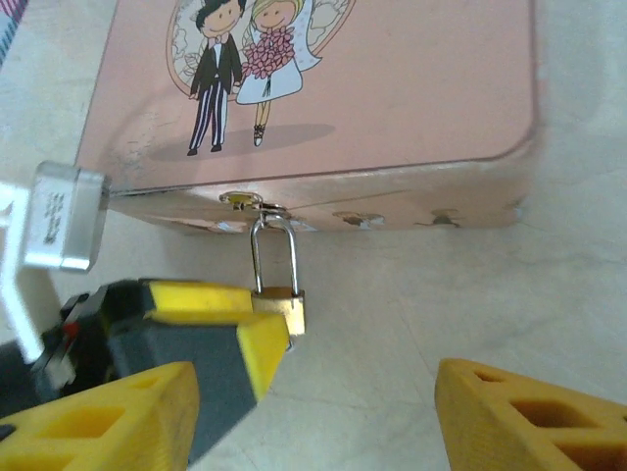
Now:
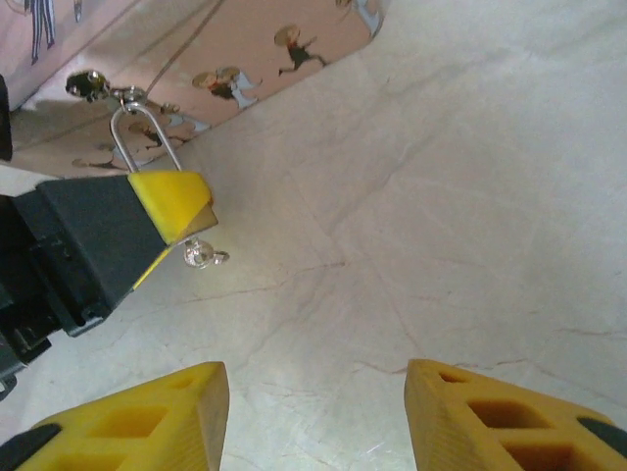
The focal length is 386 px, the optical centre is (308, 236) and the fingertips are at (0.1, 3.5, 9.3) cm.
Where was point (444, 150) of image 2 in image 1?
[569, 334]
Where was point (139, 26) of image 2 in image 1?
[327, 187]
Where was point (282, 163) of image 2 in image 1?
[392, 288]
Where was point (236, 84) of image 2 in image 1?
[369, 220]
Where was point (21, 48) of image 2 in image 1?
[177, 128]
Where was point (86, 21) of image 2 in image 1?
[268, 151]
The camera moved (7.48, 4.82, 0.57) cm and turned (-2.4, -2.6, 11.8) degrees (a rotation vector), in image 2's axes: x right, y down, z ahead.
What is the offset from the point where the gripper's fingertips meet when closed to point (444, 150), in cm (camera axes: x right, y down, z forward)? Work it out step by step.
Match in image 1: (569, 334)
Lens distortion: small
Corrected for the turn = (569, 334) rotated by (2.4, 2.6, -11.8) degrees = (607, 262)
Shift in x = 607 − 444 = 163 px
Pixels from centre = 607 − 308 = 299 px
Depth = (focal length × move right − pixels from centre × move ahead) ÷ shift = (386 × 7.48 − 299 × 0.57) ÷ 163 = (2887.28 − 170.43) ÷ 163 = 2716.85 ÷ 163 = 16.7 cm
Right of the camera = (x − centre x) × depth ÷ focal length = (444 − 308) × 16.7 ÷ 386 = 5.9 cm
Down from the camera = (y − centre y) × depth ÷ focal length = (150 − 236) × 16.7 ÷ 386 = -3.7 cm
From the fingertips = (right, down, depth) − fingertips = (5.9, -3.7, 16.7) − (0.1, 3.5, 9.3) = (5.8, -7.2, 7.4) cm
Between the fingers? no
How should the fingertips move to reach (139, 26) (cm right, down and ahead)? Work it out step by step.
Match in image 1: (327, 187)
Lens distortion: small
Corrected for the turn = (327, 187) rotated by (2.4, 2.6, -11.8) degrees = (332, 166)
Shift in x = 332 − 139 = 193 px
Pixels from centre = 332 − 308 = 24 px
Depth = (focal length × move right − pixels from centre × move ahead) ÷ shift = (386 × 7.48 − 24 × 0.57) ÷ 193 = (2887.28 − 13.68) ÷ 193 = 2873.6 ÷ 193 = 14.9 cm
Right of the camera = (x − centre x) × depth ÷ focal length = (139 − 308) × 14.9 ÷ 386 = -6.5 cm
Down from the camera = (y − centre y) × depth ÷ focal length = (26 − 236) × 14.9 ÷ 386 = -8.1 cm
From the fingertips = (right, down, depth) − fingertips = (-6.5, -8.1, 14.9) − (0.1, 3.5, 9.3) = (-6.6, -11.6, 5.6) cm
Between the fingers? no
